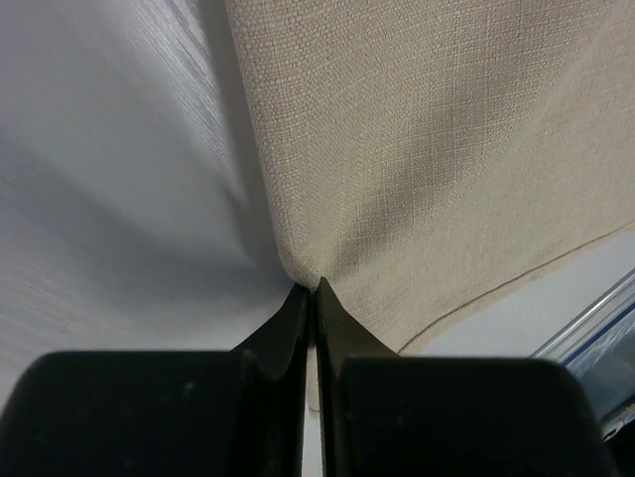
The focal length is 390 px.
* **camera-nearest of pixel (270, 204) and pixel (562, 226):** pixel (270, 204)
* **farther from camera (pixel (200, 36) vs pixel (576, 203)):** pixel (576, 203)
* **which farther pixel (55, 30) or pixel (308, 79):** pixel (308, 79)
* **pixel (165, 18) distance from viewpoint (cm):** 8.5
